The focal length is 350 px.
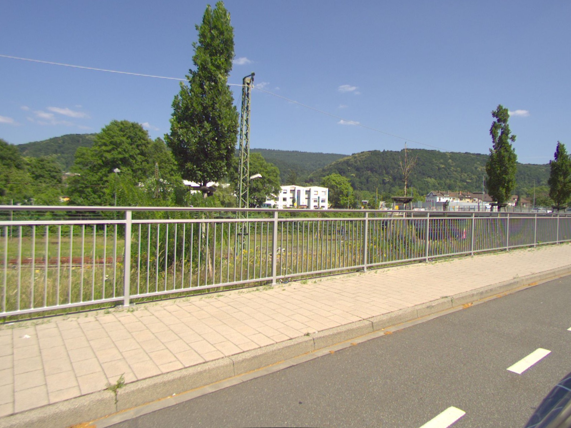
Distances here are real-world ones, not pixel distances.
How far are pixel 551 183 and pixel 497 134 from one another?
283 inches

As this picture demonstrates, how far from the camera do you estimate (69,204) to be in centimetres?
425

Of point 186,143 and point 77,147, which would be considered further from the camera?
point 77,147

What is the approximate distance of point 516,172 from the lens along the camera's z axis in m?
15.7

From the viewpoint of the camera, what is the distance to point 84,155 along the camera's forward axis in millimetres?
74235

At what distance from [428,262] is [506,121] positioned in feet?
34.7

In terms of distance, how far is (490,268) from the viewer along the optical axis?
830cm

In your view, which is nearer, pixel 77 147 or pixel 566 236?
pixel 566 236

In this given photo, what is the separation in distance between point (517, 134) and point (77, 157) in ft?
276

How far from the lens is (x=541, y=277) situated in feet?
26.4

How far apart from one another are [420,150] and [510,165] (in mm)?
6400

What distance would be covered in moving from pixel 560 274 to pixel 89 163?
87805mm

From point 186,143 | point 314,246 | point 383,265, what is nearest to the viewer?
point 314,246

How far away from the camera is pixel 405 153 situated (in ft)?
37.9

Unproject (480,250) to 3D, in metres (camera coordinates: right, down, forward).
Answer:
(6.40, 1.16, 11.70)

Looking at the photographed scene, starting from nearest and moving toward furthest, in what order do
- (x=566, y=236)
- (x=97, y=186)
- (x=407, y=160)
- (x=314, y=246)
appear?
(x=314, y=246)
(x=407, y=160)
(x=566, y=236)
(x=97, y=186)

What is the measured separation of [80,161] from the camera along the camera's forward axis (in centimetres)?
7789

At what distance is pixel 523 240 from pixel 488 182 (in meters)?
4.19

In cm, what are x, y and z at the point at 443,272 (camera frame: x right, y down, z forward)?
(345, 122, 777)

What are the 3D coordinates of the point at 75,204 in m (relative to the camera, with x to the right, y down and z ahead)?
(-2.56, -0.11, 4.29)

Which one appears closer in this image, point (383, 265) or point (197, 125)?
point (197, 125)

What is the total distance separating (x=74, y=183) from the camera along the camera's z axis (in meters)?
75.2

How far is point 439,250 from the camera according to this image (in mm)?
11134
